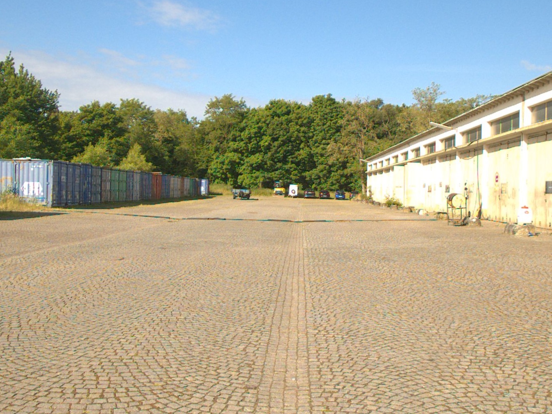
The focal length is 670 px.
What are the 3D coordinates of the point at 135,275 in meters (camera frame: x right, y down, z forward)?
(-2.32, 1.08, 11.00)

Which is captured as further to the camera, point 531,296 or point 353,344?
point 531,296

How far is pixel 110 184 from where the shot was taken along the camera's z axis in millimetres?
49388

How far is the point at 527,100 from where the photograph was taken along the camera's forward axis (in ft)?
92.6

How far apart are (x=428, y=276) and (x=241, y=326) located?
5.24 meters

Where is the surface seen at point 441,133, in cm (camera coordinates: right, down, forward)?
(1115, -472, 4524)

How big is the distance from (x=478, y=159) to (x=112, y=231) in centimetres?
2148

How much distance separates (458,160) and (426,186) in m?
10.3

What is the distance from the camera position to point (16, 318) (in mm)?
7200

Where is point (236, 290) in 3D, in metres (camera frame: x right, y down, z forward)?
(-0.59, 1.19, 10.03)

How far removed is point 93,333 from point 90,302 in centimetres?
185

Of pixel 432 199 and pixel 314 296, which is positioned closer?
pixel 314 296

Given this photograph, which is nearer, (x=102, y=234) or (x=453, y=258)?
(x=453, y=258)

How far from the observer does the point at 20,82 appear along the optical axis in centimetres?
7772

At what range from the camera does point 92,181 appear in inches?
1758

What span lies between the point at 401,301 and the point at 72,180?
34413mm

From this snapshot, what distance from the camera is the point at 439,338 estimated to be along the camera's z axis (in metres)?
6.95

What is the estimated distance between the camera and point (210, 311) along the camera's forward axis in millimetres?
8212

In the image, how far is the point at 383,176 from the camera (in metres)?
76.5

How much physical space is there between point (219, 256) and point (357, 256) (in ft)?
10.7

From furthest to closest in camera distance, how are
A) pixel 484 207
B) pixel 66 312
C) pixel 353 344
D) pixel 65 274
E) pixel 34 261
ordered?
pixel 484 207
pixel 34 261
pixel 65 274
pixel 66 312
pixel 353 344

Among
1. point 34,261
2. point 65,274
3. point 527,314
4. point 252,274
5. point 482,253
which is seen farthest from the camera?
point 482,253

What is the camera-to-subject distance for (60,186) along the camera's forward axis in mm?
38146
